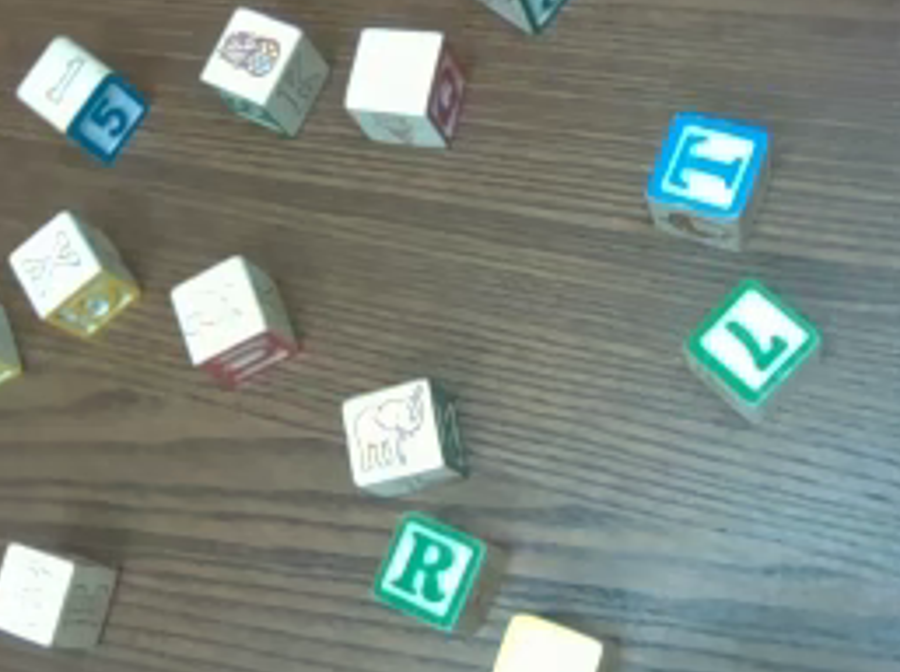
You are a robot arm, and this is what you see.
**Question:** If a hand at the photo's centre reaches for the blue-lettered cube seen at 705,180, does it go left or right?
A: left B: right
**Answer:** B

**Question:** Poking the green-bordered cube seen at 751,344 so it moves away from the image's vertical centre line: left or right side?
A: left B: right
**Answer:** A

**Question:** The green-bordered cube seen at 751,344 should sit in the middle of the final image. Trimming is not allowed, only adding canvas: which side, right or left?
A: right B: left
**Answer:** A

